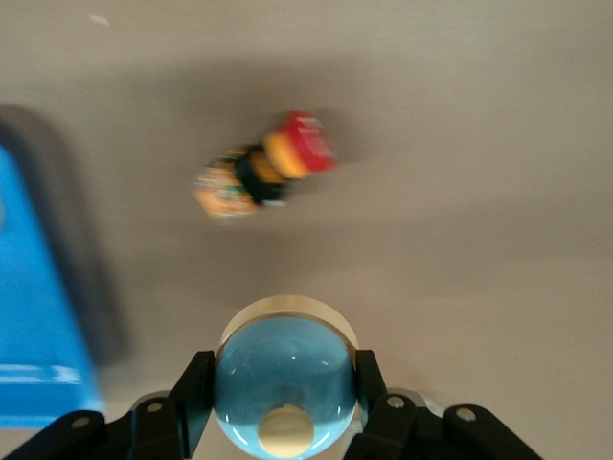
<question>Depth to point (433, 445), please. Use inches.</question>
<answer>About 4.0 in.</answer>
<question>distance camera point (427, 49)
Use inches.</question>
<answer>About 8.0 in.</answer>
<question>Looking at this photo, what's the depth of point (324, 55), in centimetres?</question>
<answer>About 20.8 cm.</answer>
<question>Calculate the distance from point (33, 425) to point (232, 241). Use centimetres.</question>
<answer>About 24.1 cm.</answer>
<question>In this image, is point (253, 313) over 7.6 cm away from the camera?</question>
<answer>Yes.</answer>
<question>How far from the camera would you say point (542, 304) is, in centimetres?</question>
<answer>About 26.9 cm.</answer>
